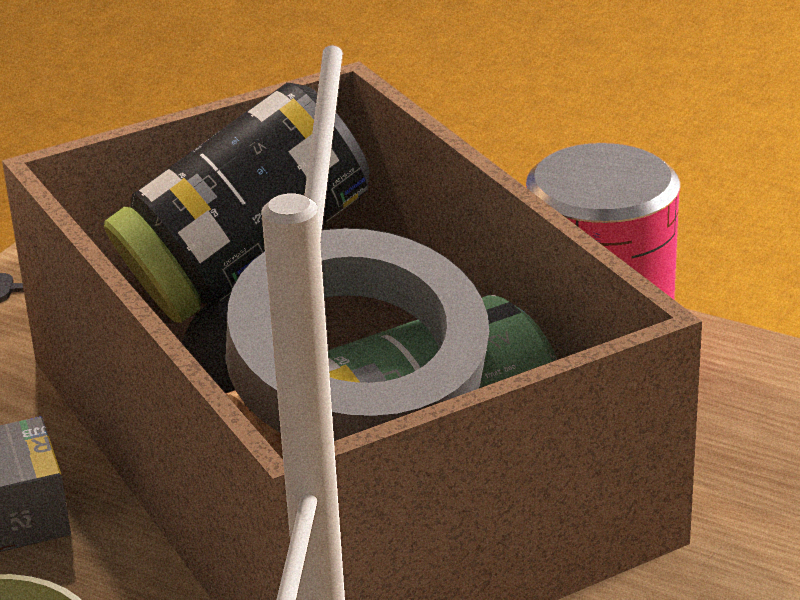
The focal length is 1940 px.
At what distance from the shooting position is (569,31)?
2.908m

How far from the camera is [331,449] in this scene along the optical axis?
576mm

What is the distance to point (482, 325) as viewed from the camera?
0.837m

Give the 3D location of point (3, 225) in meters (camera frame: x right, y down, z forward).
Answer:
(-0.506, -0.095, 2.480)

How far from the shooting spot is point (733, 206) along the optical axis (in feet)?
8.043

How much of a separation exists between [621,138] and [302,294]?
2.110 meters

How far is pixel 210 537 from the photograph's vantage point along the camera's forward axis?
2.720 ft

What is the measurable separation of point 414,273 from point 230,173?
0.110 m

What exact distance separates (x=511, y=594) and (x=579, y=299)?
140 millimetres

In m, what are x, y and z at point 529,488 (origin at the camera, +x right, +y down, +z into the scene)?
(0.054, 0.078, 0.806)

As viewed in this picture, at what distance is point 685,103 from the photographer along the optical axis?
2695 millimetres

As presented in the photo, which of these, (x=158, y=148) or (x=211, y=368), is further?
(x=158, y=148)

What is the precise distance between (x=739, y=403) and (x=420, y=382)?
22.4 centimetres

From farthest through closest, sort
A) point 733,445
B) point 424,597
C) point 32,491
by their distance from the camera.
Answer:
point 733,445, point 32,491, point 424,597

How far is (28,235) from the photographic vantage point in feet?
3.125

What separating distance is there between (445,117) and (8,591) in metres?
1.910

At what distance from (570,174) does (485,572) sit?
0.725ft

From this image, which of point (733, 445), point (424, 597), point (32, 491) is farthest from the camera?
point (733, 445)

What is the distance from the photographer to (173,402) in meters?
0.818

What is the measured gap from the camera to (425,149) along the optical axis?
0.976 meters

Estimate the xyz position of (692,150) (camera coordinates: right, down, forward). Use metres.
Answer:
(0.388, -0.198, 2.580)

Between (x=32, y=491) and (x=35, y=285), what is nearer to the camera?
(x=32, y=491)
